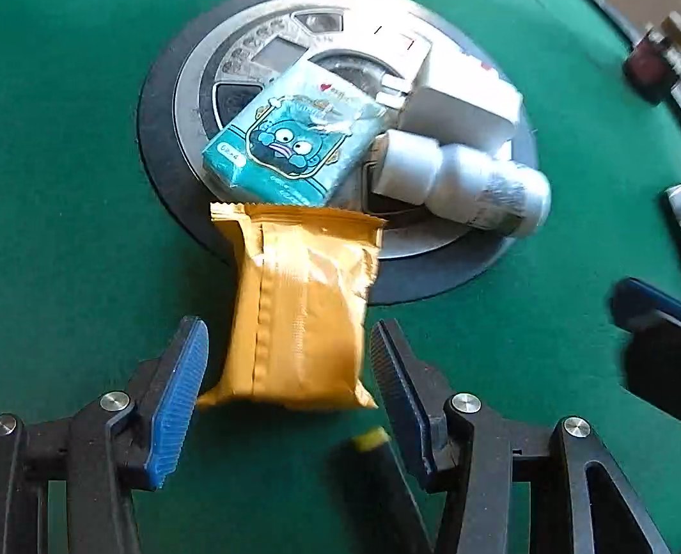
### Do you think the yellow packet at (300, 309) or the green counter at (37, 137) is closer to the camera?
The yellow packet

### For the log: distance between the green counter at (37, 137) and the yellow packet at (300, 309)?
0.177 m

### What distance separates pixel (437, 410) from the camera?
0.080 m

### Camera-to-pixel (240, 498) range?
0.135 m

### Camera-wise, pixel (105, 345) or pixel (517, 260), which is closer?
Pixel (105, 345)

